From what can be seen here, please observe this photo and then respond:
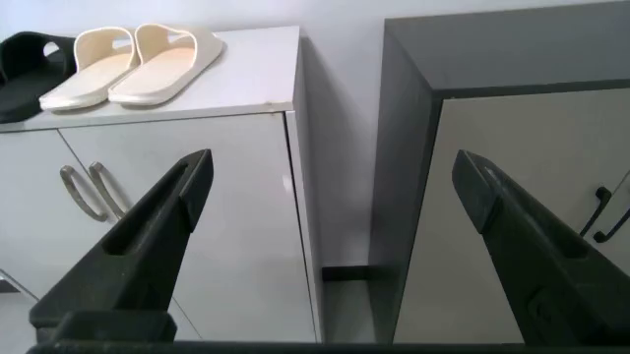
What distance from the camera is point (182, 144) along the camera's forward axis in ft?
1.281

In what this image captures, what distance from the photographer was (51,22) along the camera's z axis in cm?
49.7

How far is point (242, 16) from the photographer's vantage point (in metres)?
0.511

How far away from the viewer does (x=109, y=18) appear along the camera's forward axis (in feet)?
1.631

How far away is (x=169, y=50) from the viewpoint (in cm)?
46.5

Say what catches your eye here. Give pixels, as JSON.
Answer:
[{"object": "handles", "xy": [75, 195]}]
